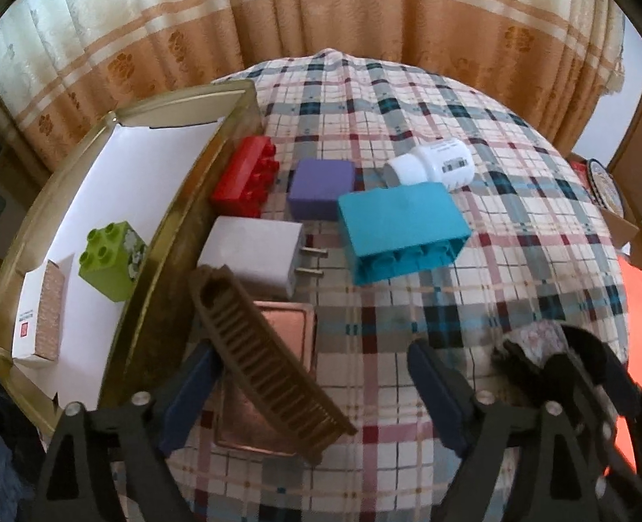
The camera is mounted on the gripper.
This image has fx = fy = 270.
lens-to-green brick at 110,256 distance - 10.9 centimetres
the purple block at 321,188 camera distance - 15.8 centimetres
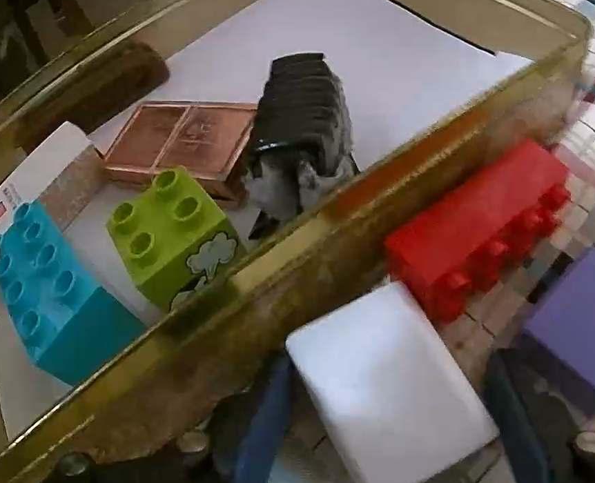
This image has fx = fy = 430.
lens-to-gold tin tray at 425,161 distance - 10.7 centimetres
the white block at 391,395 camera distance - 9.8 centimetres
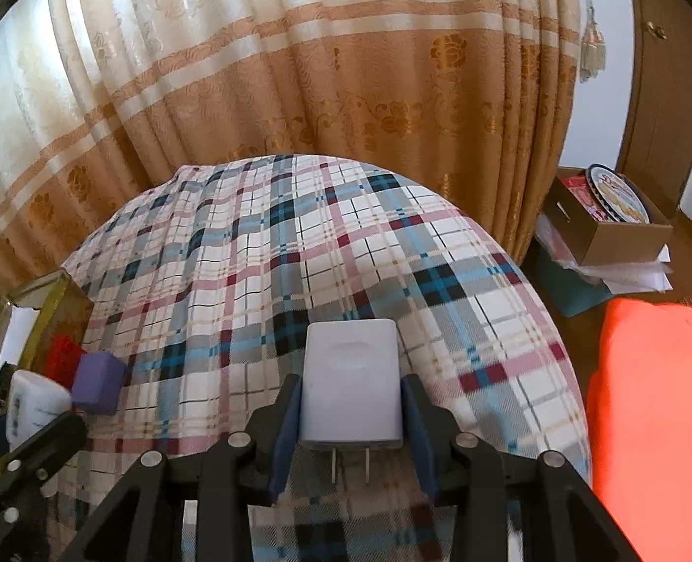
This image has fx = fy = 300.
lens-to-white wall charger at 350,384 distance - 10.6 centimetres
the spot at pixel 330,181 camera distance - 24.0 centimetres
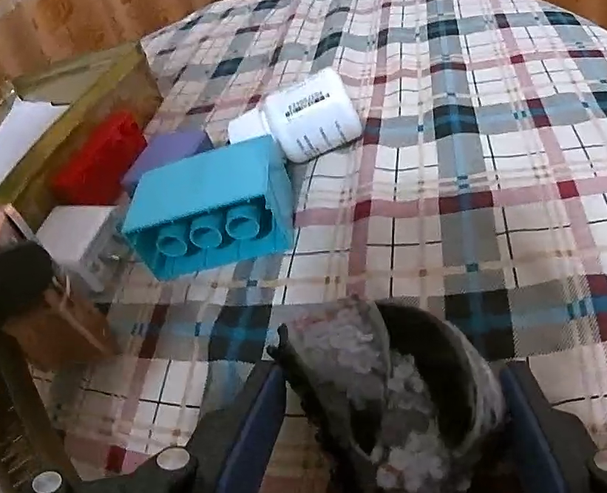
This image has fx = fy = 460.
lens-to-spot at pixel 94,139 distance - 24.2 centimetres
the spot at pixel 375,437 camera distance - 9.4 centimetres
